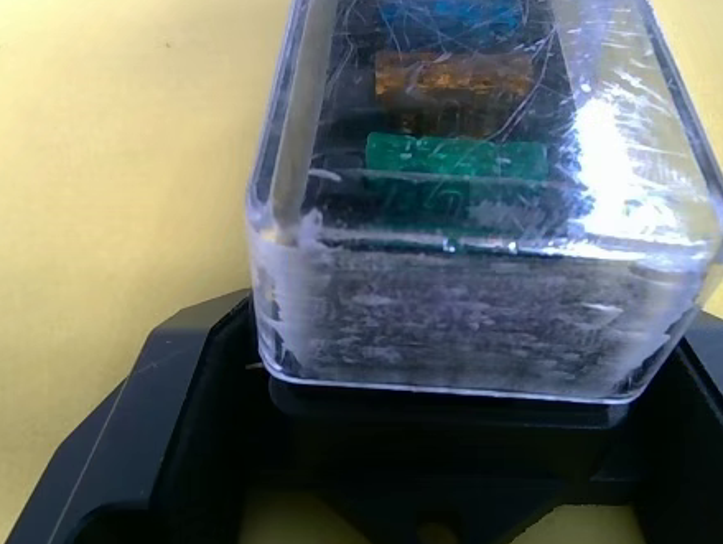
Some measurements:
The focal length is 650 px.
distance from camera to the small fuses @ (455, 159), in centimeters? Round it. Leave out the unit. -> 6
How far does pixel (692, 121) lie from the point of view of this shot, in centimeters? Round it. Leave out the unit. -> 7
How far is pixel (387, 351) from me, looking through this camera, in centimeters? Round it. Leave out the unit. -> 6
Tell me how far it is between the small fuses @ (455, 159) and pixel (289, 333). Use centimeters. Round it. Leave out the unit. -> 2
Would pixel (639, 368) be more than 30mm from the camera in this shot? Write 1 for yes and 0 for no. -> 1
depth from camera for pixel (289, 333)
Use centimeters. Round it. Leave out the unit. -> 6
